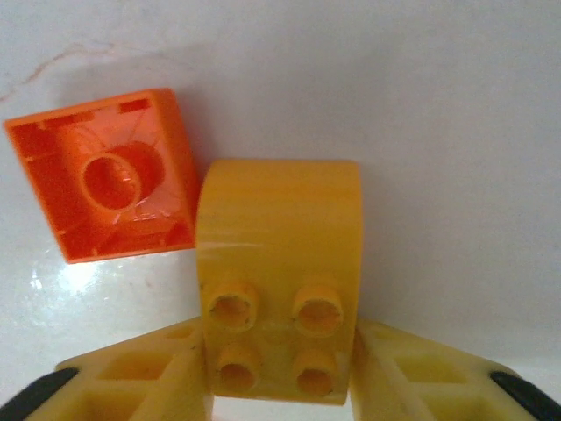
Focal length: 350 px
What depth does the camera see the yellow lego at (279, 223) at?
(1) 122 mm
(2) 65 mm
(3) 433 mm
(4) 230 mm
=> 2
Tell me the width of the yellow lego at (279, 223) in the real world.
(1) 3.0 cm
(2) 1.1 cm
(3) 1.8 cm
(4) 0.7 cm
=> 1
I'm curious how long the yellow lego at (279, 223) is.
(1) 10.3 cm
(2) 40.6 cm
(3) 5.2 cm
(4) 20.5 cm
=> 3
